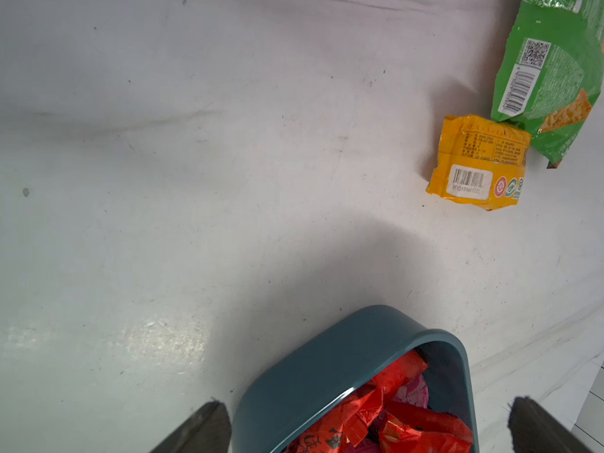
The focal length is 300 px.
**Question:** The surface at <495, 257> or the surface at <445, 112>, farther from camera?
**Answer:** the surface at <495, 257>

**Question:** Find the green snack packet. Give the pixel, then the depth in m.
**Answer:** <552, 65>, 0.183 meters

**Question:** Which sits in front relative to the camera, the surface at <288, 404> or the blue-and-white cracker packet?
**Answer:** blue-and-white cracker packet not found

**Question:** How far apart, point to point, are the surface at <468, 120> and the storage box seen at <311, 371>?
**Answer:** 0.179 meters

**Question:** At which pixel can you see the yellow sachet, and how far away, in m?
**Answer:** <478, 163>, 0.190 meters

